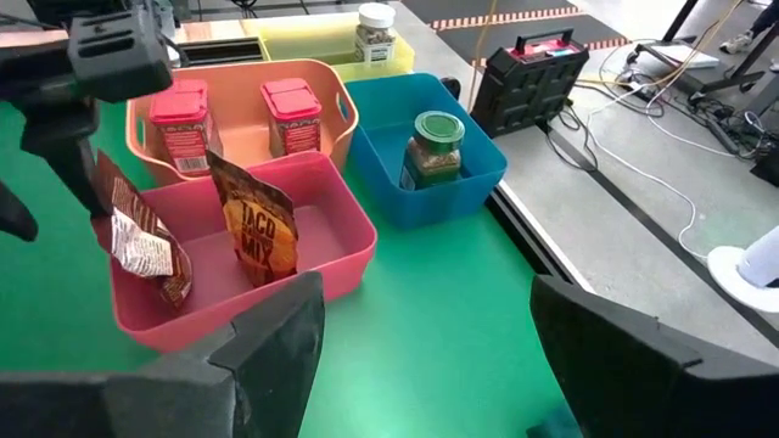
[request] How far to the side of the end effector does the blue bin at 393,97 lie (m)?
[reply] left by 0.012
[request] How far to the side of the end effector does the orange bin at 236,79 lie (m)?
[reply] left by 0.187
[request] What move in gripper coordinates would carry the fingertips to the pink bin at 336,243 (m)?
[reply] left by 0.067, then down by 0.100, then forward by 0.257
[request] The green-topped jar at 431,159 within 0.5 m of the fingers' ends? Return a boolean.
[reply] True
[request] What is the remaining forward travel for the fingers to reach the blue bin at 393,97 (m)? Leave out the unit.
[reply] 0.427
